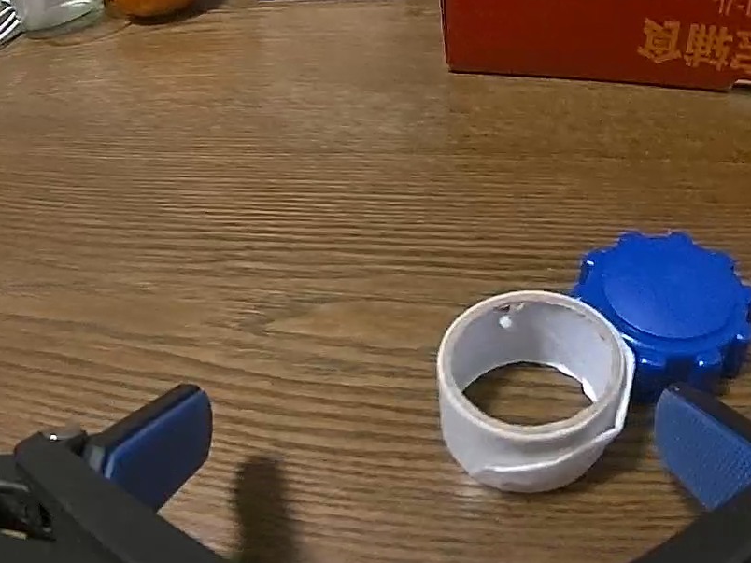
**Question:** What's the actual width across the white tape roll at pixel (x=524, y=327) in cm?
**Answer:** 4.2 cm

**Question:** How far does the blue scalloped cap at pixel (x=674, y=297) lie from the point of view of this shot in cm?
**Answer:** 17.6 cm

